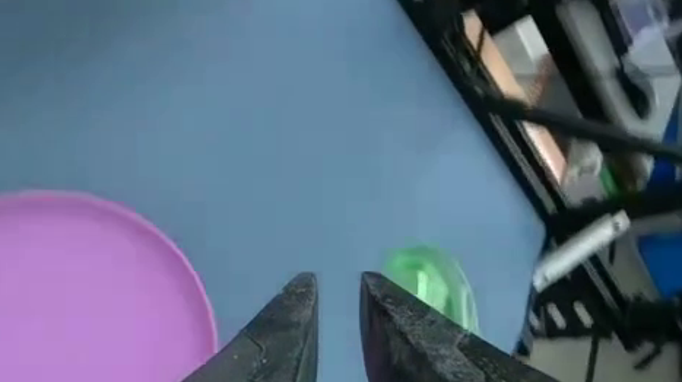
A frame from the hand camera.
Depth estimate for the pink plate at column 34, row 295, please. 26.5 centimeters.
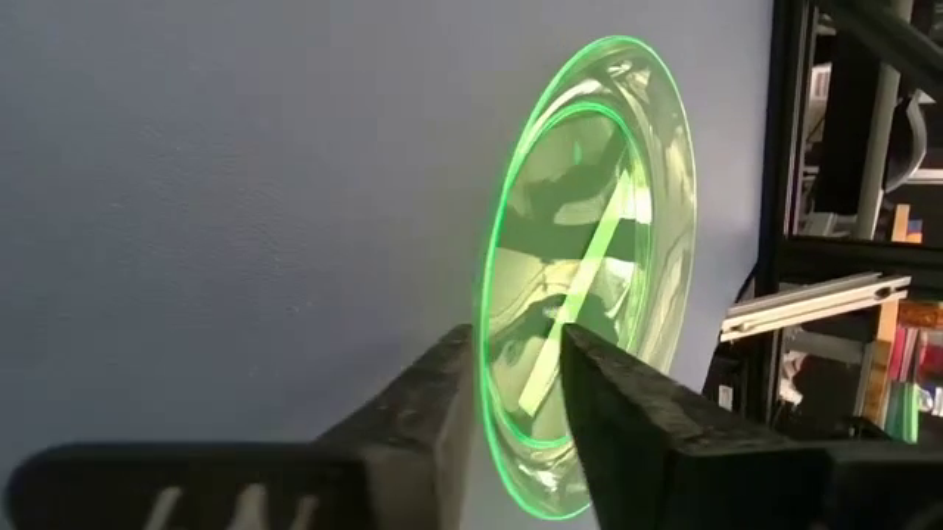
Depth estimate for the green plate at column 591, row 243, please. 16.0 centimeters.
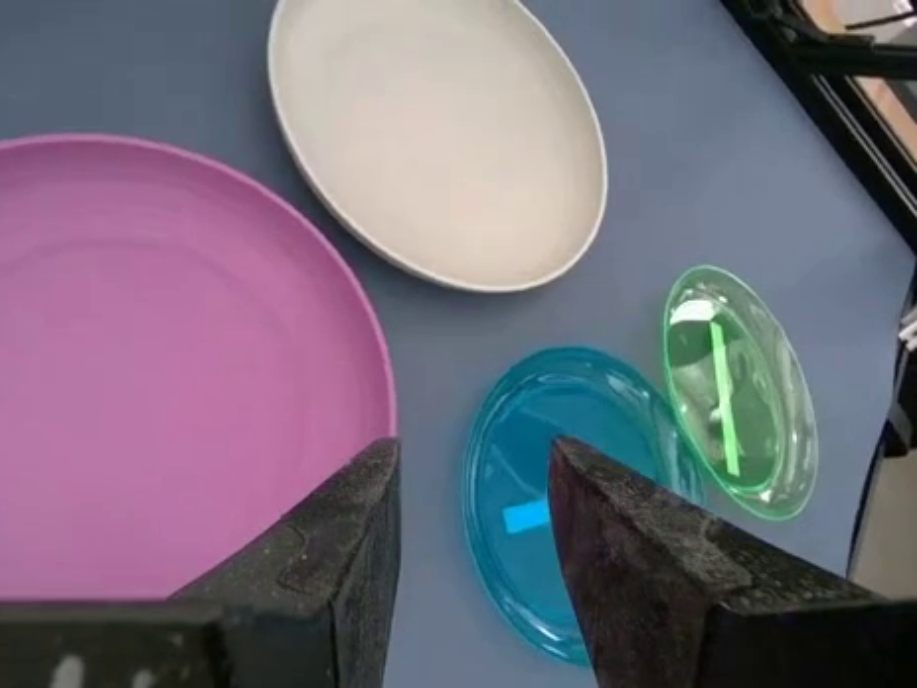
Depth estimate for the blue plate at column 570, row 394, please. 32.6 centimeters.
